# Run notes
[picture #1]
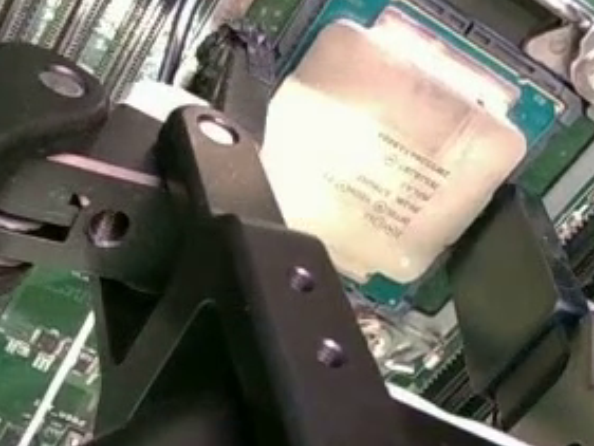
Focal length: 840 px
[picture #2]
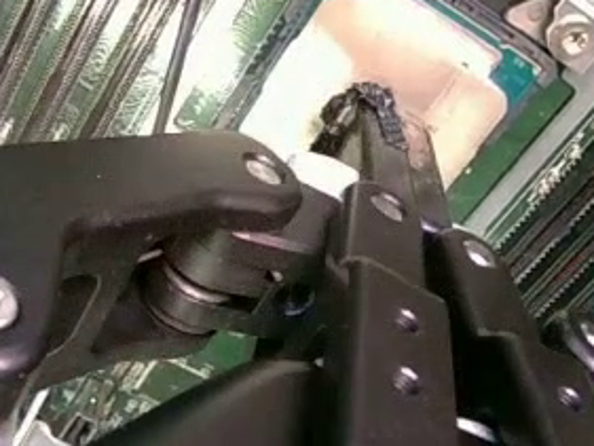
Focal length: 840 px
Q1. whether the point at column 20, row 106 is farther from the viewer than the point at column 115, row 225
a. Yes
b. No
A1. a. Yes

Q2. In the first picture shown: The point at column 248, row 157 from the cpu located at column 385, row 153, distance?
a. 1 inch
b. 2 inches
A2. b. 2 inches

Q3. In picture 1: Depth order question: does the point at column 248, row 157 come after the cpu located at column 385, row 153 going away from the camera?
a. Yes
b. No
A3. b. No

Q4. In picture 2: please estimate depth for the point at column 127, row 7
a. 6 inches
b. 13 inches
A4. a. 6 inches

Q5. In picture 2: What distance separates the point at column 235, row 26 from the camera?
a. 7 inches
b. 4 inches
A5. a. 7 inches

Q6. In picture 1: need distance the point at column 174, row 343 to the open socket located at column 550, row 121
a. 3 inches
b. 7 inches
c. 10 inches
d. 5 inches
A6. a. 3 inches

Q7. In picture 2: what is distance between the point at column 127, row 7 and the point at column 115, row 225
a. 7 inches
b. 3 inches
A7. b. 3 inches

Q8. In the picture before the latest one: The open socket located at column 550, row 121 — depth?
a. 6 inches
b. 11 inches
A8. a. 6 inches

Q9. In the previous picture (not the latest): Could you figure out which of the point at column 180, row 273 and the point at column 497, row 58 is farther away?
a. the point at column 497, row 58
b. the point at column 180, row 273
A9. a. the point at column 497, row 58

